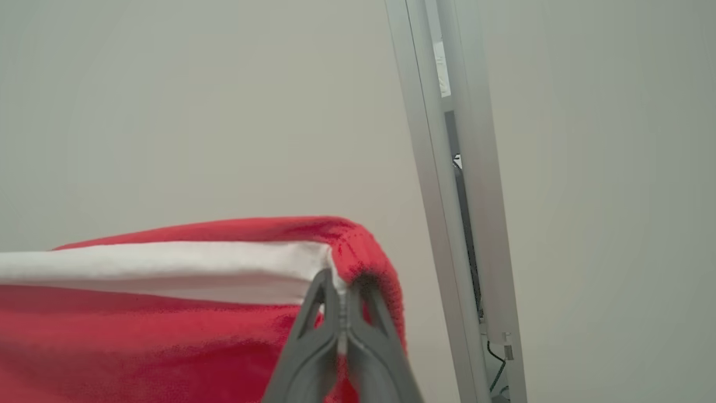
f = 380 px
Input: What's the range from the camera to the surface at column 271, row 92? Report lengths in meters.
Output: Approximately 0.370 meters
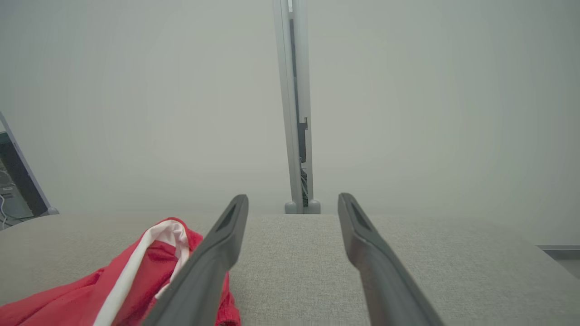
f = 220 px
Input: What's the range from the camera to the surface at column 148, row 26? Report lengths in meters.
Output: Approximately 0.585 meters
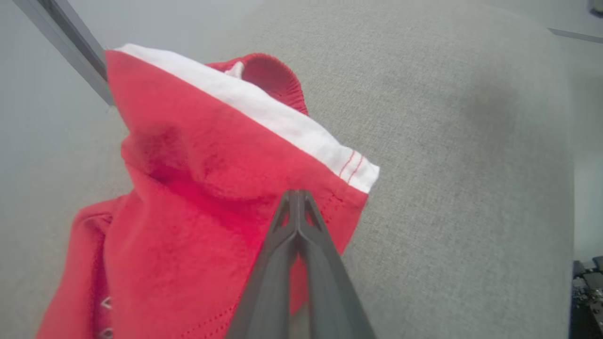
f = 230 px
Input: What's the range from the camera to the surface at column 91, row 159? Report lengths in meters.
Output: Approximately 0.205 meters
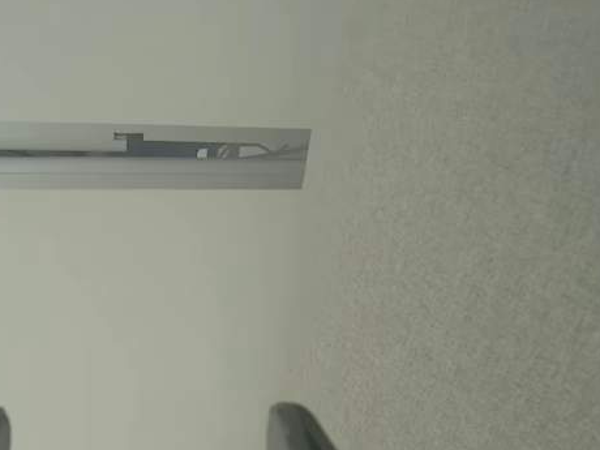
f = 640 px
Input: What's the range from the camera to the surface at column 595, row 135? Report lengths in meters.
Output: Approximately 0.228 meters
